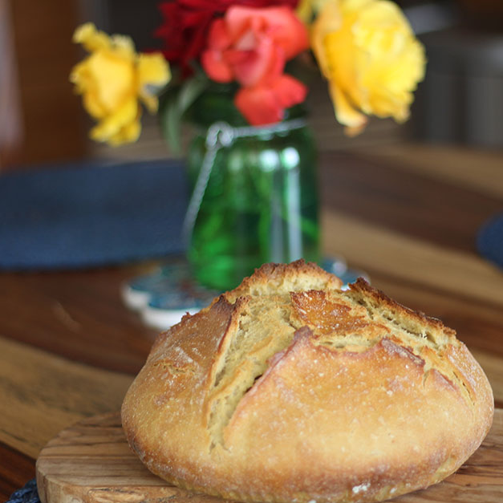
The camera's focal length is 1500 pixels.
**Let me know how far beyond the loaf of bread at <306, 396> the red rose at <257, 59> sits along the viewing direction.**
The red rose at <257, 59> is farther by 9.2 inches.

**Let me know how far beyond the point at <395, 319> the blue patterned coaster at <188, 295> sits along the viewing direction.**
The blue patterned coaster at <188, 295> is farther by 10.3 inches.

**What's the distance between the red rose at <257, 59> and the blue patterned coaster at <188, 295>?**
Roughly 8.2 inches.

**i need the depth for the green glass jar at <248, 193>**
46.0 inches.

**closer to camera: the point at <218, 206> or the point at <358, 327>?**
The point at <358, 327> is closest.

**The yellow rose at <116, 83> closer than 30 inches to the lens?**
no

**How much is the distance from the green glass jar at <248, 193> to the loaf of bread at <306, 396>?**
That's roughly 13.6 inches.

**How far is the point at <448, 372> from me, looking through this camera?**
It's roughly 35.0 inches from the lens.

